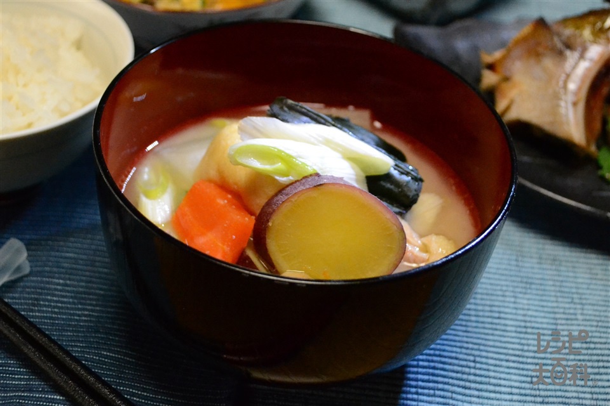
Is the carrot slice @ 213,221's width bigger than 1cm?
yes
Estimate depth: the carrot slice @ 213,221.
23.1cm
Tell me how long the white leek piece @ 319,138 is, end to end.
4.8cm
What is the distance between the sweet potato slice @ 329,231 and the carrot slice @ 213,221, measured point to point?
3.8cm
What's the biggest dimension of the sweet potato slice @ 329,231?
3.9cm
